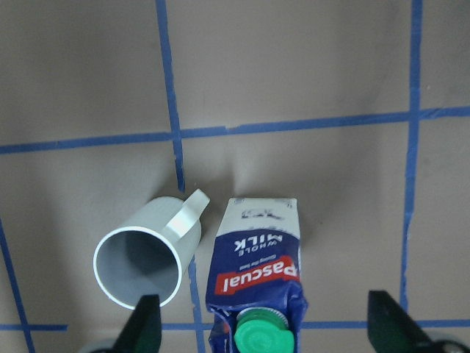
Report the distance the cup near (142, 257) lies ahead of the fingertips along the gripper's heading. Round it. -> About 8 inches
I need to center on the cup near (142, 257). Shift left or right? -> Left
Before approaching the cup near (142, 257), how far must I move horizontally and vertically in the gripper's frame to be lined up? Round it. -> 4 inches to the left, 2 inches down
